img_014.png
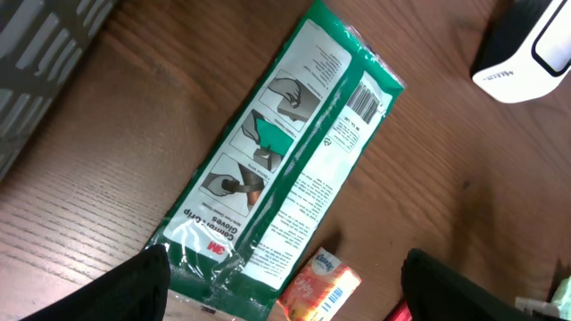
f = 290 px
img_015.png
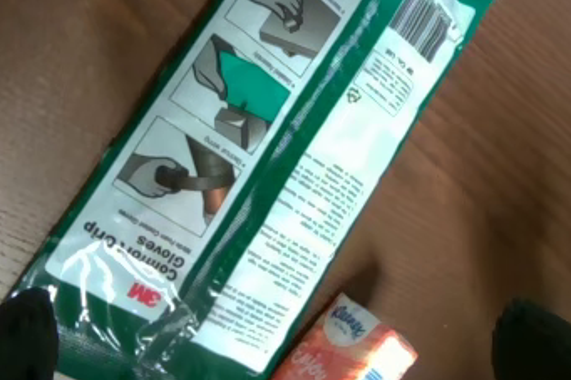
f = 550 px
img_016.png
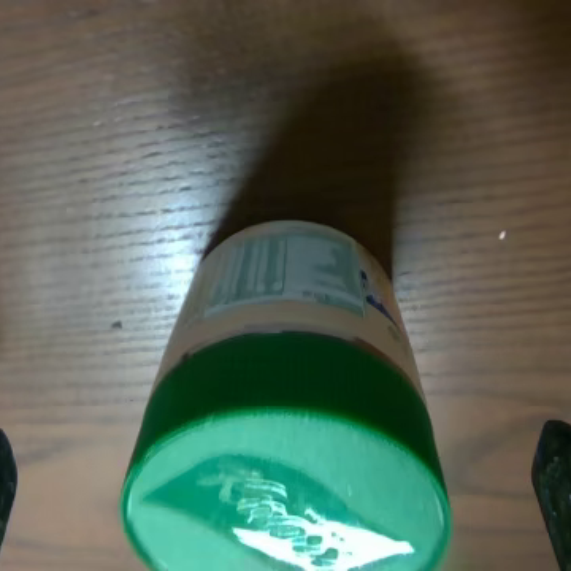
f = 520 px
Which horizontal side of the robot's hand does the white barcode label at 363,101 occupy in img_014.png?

right

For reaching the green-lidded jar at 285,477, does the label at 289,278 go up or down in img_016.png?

down

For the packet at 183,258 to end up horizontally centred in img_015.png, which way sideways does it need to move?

right

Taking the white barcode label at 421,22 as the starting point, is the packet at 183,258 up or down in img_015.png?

down

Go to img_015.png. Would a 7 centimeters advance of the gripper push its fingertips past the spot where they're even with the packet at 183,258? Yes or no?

no

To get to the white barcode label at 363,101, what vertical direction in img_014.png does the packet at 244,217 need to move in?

up

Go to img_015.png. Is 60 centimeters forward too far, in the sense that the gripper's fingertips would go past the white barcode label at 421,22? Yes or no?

yes

